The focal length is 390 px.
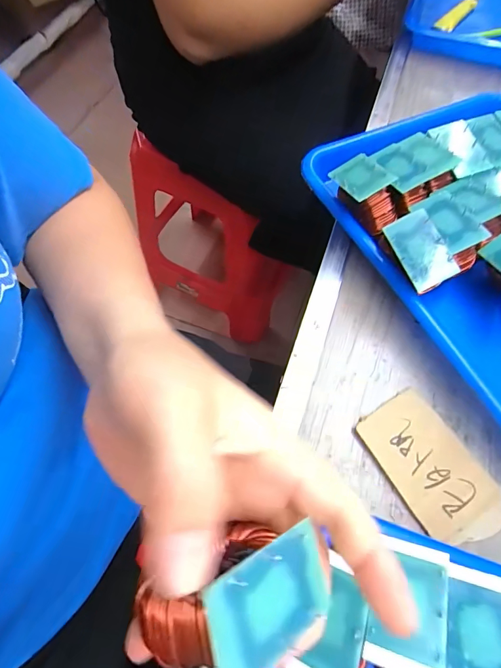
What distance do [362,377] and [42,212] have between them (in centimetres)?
23.6

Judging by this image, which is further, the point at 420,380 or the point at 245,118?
the point at 245,118

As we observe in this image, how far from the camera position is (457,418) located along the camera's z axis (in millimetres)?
260

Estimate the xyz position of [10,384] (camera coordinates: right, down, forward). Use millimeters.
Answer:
(-144, 30, 232)

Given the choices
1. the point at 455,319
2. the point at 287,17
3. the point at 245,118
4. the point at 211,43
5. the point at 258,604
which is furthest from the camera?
the point at 245,118

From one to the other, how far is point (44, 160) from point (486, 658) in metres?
0.327

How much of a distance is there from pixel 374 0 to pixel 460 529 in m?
1.131

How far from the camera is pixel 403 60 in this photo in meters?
0.438

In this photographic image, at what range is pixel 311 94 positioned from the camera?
64.0 cm

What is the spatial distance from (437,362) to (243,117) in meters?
0.548

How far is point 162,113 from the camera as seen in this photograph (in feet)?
2.255

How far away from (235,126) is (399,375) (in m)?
0.565

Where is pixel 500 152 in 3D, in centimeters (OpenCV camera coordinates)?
(19.5, -14.1, 30.1)

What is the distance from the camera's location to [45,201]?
239mm

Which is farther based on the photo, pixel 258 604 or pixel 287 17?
pixel 287 17

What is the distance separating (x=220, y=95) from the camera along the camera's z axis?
61.4 centimetres

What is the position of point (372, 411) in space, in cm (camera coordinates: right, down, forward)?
(8.1, 5.1, 25.7)

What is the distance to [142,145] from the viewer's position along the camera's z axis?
0.694m

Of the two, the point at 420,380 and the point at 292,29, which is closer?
the point at 420,380

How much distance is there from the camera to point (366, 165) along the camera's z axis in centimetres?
28.6

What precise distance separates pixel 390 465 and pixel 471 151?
0.789 feet

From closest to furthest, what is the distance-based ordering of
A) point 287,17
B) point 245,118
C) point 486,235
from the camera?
point 486,235 → point 287,17 → point 245,118

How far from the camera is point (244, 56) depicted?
0.542 m
